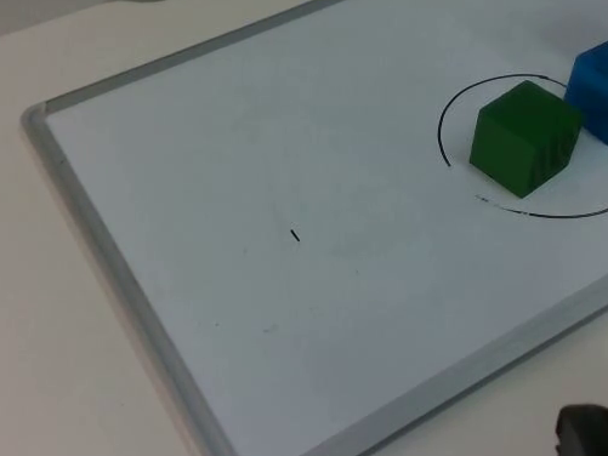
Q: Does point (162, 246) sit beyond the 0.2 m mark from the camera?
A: yes
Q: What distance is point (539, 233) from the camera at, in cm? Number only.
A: 49.3
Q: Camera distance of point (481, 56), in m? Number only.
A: 0.625
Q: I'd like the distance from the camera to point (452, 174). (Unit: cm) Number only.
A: 53.4
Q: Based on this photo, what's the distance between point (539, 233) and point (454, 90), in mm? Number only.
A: 157
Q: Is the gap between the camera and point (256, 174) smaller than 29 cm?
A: no
